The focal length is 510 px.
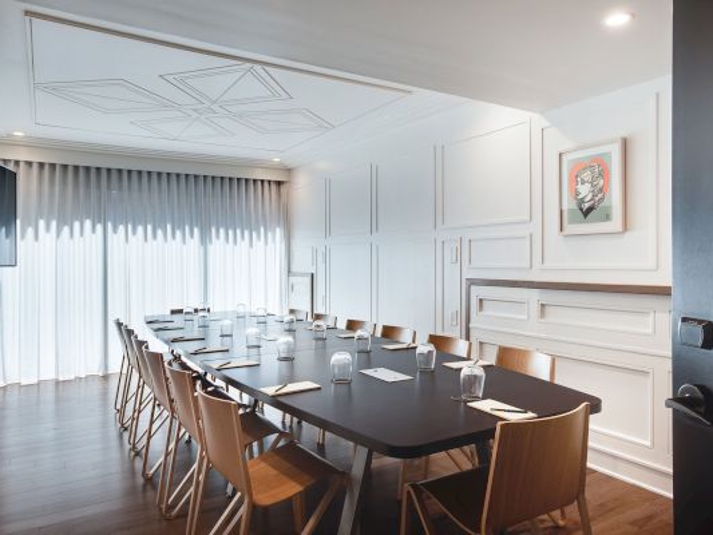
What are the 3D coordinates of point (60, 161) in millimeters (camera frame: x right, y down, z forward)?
(-3514, -1264, 6098)

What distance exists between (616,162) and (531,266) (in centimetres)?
97

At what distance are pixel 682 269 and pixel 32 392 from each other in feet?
20.3

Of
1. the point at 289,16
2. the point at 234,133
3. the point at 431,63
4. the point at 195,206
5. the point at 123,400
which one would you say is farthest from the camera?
the point at 195,206

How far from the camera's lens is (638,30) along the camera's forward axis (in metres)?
2.51

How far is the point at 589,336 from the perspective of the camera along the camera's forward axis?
3509 mm

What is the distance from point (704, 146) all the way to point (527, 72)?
6.98 feet

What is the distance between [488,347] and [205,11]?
10.5ft

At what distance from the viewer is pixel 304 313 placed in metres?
5.29

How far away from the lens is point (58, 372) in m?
6.12

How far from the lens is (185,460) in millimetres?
3608

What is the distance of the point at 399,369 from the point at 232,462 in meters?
1.05

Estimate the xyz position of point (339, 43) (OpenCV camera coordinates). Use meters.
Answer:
(-0.09, -1.18, 2.69)

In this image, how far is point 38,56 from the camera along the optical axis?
3.48m

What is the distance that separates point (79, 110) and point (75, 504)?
11.4 ft

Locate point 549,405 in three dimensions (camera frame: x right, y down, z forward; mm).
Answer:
(765, 550, 2022)

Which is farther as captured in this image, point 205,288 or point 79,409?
point 205,288

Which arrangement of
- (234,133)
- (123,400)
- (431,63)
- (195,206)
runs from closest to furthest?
(431,63) → (123,400) → (234,133) → (195,206)

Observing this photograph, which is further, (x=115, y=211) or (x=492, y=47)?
(x=115, y=211)

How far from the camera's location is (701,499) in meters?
1.17

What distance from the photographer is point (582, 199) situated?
3.53m

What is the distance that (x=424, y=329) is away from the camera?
16.2 ft

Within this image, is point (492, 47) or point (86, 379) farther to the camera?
point (86, 379)
